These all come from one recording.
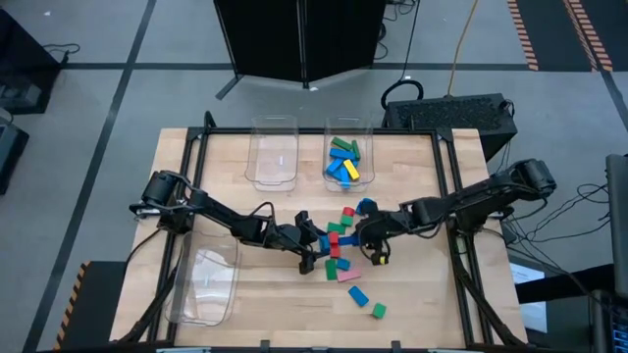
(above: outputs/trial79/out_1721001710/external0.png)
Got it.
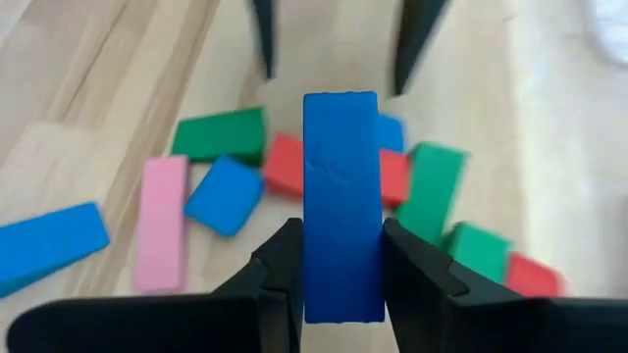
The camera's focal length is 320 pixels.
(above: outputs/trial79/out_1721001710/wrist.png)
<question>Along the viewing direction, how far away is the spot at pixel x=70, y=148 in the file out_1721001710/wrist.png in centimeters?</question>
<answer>20.3 cm.</answer>
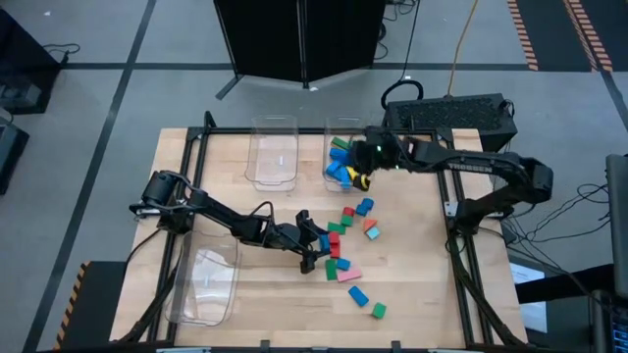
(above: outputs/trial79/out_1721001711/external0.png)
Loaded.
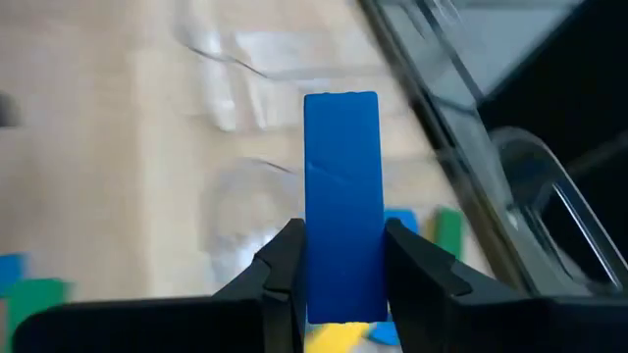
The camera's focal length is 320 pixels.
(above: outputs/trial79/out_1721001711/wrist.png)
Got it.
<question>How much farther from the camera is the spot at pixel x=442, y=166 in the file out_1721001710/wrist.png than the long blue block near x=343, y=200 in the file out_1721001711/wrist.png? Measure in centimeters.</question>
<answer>8.8 cm.</answer>
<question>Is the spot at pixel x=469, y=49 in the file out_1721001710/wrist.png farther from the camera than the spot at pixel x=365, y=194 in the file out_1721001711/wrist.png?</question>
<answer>Yes.</answer>
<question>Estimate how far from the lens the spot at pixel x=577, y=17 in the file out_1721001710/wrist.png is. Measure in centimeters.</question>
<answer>27.3 cm.</answer>
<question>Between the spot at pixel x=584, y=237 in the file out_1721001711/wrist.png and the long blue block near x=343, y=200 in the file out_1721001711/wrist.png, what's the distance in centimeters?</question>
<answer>23.5 cm.</answer>
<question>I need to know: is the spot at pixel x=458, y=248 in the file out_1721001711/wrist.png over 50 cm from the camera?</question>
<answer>No.</answer>
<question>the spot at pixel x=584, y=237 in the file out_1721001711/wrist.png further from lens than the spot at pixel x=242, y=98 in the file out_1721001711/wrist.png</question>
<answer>No.</answer>
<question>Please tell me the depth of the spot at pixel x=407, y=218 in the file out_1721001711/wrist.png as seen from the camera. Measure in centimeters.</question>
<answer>27.8 cm.</answer>
